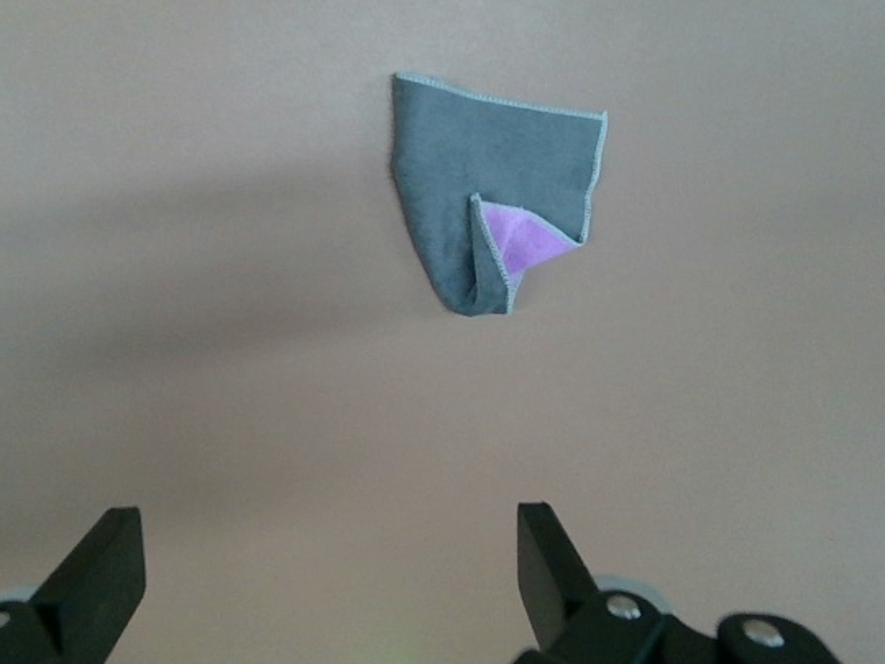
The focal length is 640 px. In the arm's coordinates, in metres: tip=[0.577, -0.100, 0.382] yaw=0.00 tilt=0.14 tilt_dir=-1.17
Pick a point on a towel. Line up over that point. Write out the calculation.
Towel: at (486, 179)
Spot straight below the gripper: (331, 240)
Error right in the picture ≈ 0.130 m
Error up in the picture ≈ 0.049 m
Picture right, in the arm's axes = (cos(yaw), sin(yaw)) = (cos(0.00), sin(0.00)) = (1.000, 0.000)
Picture up, in the arm's axes = (-sin(yaw), cos(yaw)) = (0.000, 1.000)
Move = error right × picture right + error up × picture up = 0.130 × (1.000, 0.000) + 0.049 × (0.000, 1.000) = (0.130, 0.049) m
Target = tip + move = (0.577, -0.100) + (0.130, 0.049) = (0.707, -0.051) m
Length of the move = √(0.130² + 0.049²) = 0.139 m
Lined up already (within 0.02 m)? 0.139 ≥ 0.02, so no
